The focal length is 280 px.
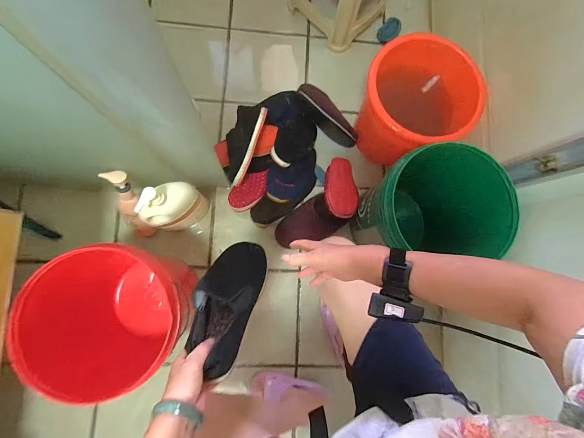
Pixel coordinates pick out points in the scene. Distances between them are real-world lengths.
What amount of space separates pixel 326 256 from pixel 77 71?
402 millimetres

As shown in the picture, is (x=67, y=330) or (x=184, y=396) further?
(x=67, y=330)

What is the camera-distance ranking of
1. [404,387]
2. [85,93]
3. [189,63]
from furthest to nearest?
[189,63] > [404,387] > [85,93]

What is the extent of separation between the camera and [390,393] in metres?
0.483

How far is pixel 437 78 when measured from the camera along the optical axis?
0.837 meters

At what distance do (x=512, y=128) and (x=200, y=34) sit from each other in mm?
1035

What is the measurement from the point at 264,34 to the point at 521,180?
119.5cm

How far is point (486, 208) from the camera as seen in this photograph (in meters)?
0.693

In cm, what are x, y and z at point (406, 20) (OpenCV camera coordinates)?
(47.6, -82.6, 118.2)

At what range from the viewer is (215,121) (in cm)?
100.1

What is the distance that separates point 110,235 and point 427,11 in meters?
1.455

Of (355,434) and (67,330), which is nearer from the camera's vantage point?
(355,434)

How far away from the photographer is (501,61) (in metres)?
0.755

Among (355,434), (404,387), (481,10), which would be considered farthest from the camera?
(481,10)

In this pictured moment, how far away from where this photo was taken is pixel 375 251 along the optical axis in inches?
16.10

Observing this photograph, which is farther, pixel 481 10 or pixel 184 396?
pixel 481 10

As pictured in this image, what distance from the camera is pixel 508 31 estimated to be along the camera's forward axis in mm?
740

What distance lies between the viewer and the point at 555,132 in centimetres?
64.0

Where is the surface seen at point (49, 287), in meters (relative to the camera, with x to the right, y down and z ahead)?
(-0.483, 0.137, 0.566)

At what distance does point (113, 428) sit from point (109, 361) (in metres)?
0.380

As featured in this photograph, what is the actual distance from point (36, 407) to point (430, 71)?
5.134 ft

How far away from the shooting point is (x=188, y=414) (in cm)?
38.1

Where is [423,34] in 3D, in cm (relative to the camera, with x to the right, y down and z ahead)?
(36.0, -50.5, 78.1)
